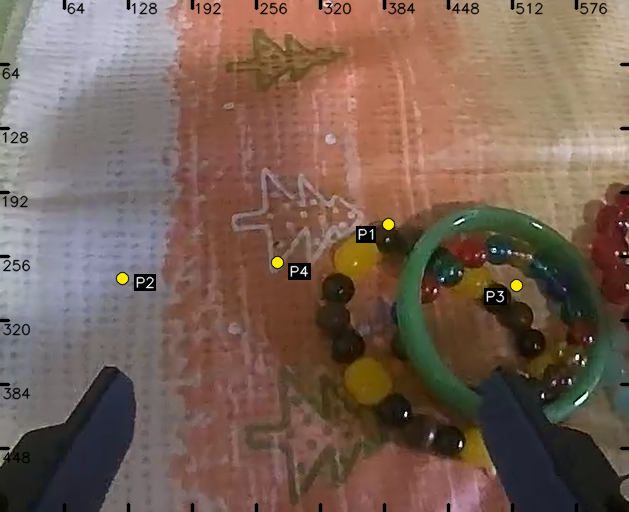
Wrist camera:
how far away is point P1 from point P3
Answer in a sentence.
The distance from point P3 to point P1 is 4.7cm.
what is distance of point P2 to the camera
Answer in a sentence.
In this image, the depth of point P2 is roughly 16.8cm.
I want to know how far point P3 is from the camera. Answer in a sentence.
From the lens, point P3 is about 18.0cm away.
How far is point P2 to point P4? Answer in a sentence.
The actual distance between point P2 and point P4 is close to 4.9cm.
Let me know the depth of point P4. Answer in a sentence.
Looking through the camera, point P4 is about 17.7cm away.
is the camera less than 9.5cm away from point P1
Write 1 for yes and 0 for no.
0
